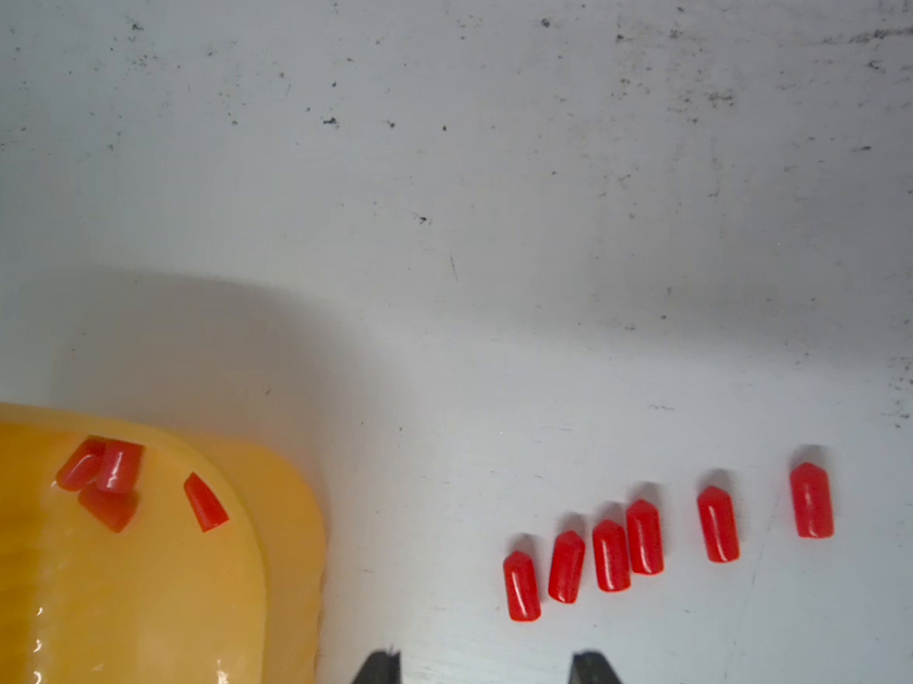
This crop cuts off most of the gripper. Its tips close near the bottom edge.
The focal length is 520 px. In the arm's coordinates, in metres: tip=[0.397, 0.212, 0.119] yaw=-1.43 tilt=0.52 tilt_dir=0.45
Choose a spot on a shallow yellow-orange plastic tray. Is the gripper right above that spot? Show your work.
Shallow yellow-orange plastic tray: at (10, 611)
Where the gripper would land: (522, 534)
Offset right in the image ~ -0.228 m
Offset up in the image ~ -0.041 m
Image right, in the arm's axes = (cos(yaw), sin(yaw)) = (cos(-1.43), sin(-1.43)) = (0.140, -0.990)
Image up, in the arm's axes = (-sin(yaw), cos(yaw)) = (0.990, 0.140)
Move = offset right * image right + offset up * image up = -0.228 * (0.140, -0.990) + (-0.041) * (0.990, 0.140) = (-0.073, 0.220) m
New position = tip + move = (0.397, 0.212) + (-0.073, 0.220) = (0.324, 0.432) m
Length of the move = sqrt((-0.073)**2 + 0.220**2) = 0.232 m
Lined up (within 0.02 m)? 0.232 >= 0.02, so no
